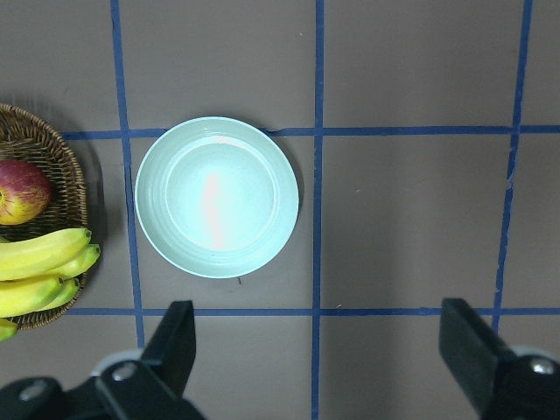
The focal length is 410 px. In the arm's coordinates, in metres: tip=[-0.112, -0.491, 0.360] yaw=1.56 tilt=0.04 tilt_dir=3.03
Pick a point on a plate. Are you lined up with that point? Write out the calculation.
Plate: pixel (216, 201)
Where the gripper would land: (301, 190)
Error right in the picture ≈ -0.107 m
Error up in the picture ≈ -0.011 m
Picture right, in the arm's axes = (cos(yaw), sin(yaw)) = (cos(1.56), sin(1.56)) = (0.011, 1.000)
Picture up, in the arm's axes = (-sin(yaw), cos(yaw)) = (-1.000, 0.011)
Move = error right · picture right + error up · picture up = -0.107 · (0.011, 1.000) + (-0.011) · (-1.000, 0.011) = (0.010, -0.107) m
Goal = tip + move = (-0.112, -0.491) + (0.010, -0.107) = (-0.102, -0.598) m
Distance to move = √(0.010² + (-0.107)²) = 0.107 m
Lined up (within 0.02 m)? 0.107 ≥ 0.02, so no
